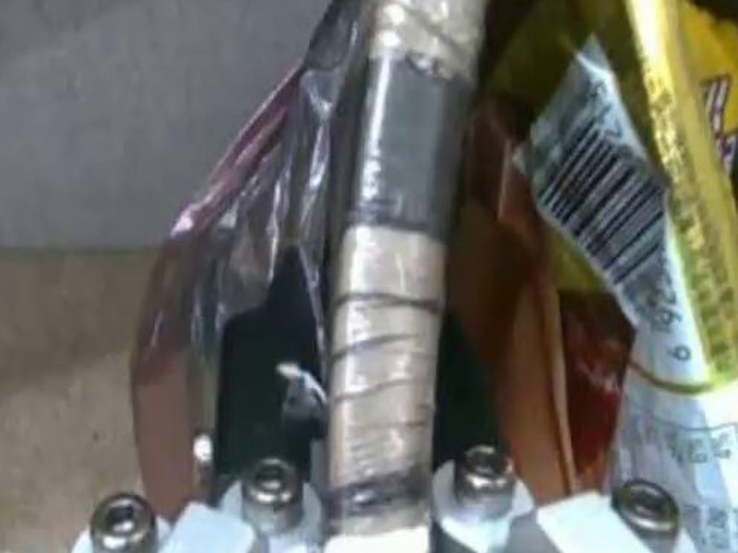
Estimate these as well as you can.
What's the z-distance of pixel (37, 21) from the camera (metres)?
About 0.292 metres
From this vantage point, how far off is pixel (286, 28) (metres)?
About 0.311 metres
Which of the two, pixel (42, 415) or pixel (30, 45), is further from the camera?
Pixel (42, 415)
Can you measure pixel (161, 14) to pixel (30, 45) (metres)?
About 0.060 metres
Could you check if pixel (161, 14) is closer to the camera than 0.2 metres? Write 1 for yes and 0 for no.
0
